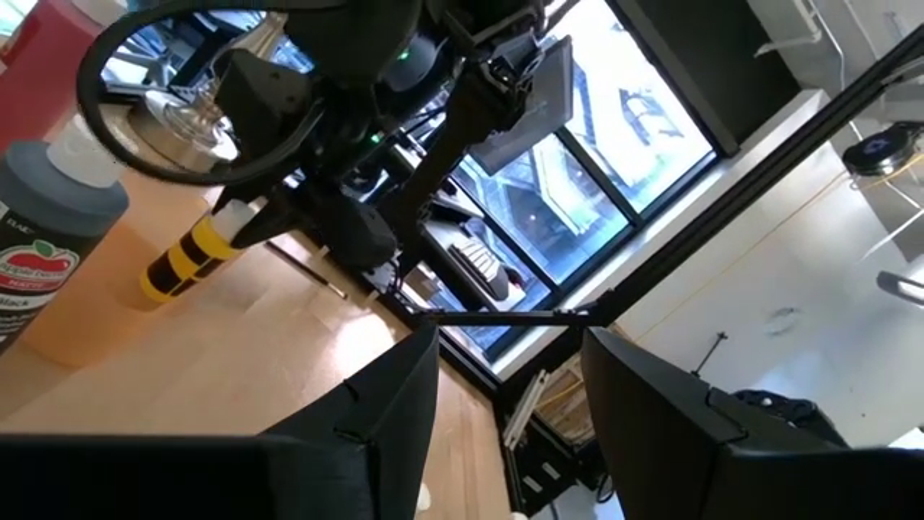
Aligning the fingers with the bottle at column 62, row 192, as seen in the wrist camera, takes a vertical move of 1.5 centimeters up.
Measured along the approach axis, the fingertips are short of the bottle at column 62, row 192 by 10.9 centimeters.
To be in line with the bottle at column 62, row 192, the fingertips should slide 19.2 centimeters left.
